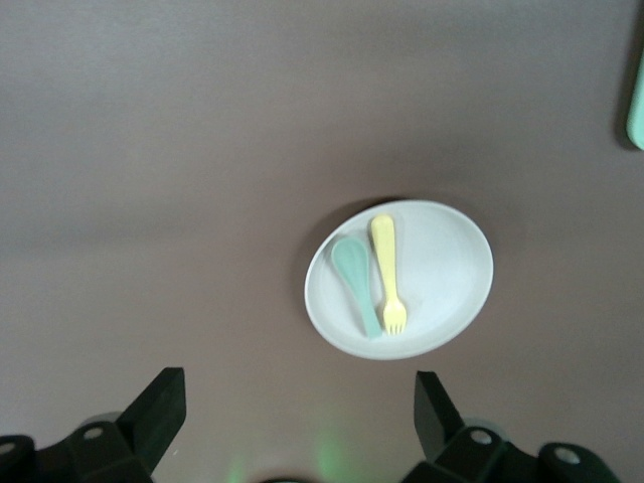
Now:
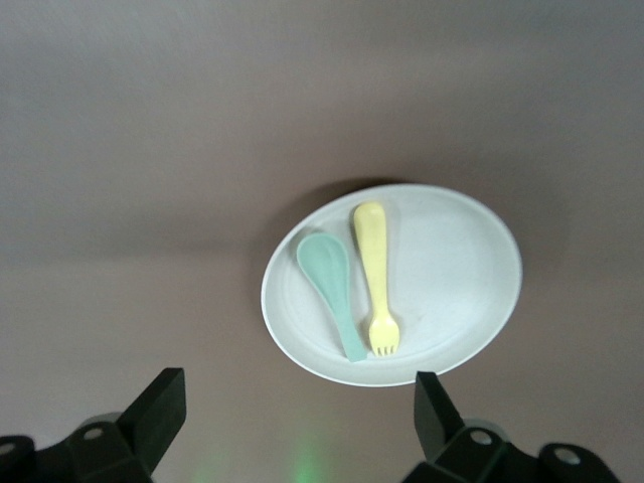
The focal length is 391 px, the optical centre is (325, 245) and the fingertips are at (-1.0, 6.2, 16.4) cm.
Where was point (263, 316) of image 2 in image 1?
[305, 304]
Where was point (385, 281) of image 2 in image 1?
[394, 274]
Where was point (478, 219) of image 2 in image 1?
[460, 224]
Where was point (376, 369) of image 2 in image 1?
[389, 345]
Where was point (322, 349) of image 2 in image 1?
[347, 330]
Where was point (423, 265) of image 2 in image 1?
[421, 260]
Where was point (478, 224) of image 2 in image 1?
[460, 227]
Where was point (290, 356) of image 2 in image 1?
[324, 336]
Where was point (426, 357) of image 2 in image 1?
[427, 333]
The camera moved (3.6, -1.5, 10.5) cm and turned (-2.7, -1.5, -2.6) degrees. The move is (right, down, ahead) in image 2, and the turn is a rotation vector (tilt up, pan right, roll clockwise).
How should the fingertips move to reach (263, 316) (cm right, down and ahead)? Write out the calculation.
Match in image 1: (305, 304)
Lens distortion: small
Without the rotation = (305, 304) rotated by (2.7, 1.5, 2.6) degrees = (313, 284)
Shift in x = 313 - 263 = 50 px
Pixels from centre = 313 - 325 = -12 px
Depth = (focal length * move right - pixels from centre * move ahead) / shift = (391 * 3.6 - (-12) * 10.5) / 50 = (1407.6 - (-126)) / 50 = 1533.6 / 50 = 30.7 cm
Right of the camera = (x - centre x) * depth / focal length = (263 - 325) * 30.7 / 391 = -4.9 cm
Down from the camera = (y - centre y) * depth / focal length = (316 - 245) * 30.7 / 391 = 5.6 cm
From the fingertips = (right, down, depth) - fingertips = (-4.9, 5.6, 30.7) - (-1.0, 6.2, 16.4) = (-3.9, -0.6, 14.3) cm
Between the fingers? no
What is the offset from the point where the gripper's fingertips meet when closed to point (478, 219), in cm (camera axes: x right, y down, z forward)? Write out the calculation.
Match in image 1: (460, 224)
Lens distortion: small
Without the rotation = (460, 224) rotated by (2.7, 1.5, 2.6) degrees = (473, 212)
Shift in y = 212 - 219 = -7 px, too small to triangulate
Depth by eye ~ 27.8 cm
Right of the camera = (x - centre x) * depth / focal length = (478 - 325) * 27.8 / 391 = 10.9 cm
Down from the camera = (y - centre y) * depth / focal length = (219 - 245) * 27.8 / 391 = -1.8 cm
From the fingertips = (right, down, depth) - fingertips = (10.9, -1.8, 27.8) - (-1.0, 6.2, 16.4) = (11.9, -8.0, 11.4) cm
Between the fingers? no
